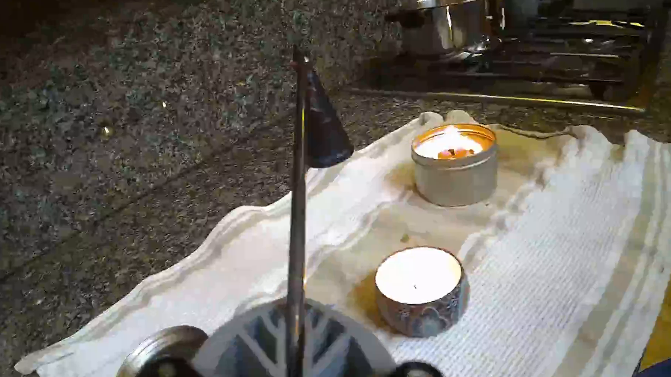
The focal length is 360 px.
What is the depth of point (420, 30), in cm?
61.7
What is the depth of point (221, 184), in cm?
53.9
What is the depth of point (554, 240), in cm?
26.2
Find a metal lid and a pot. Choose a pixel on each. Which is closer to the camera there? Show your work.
Metal lid: pixel (179, 341), depth ≈ 28.1 cm
Pot: pixel (458, 26), depth ≈ 58.8 cm
Depths: 28.1 < 58.8
Answer: metal lid
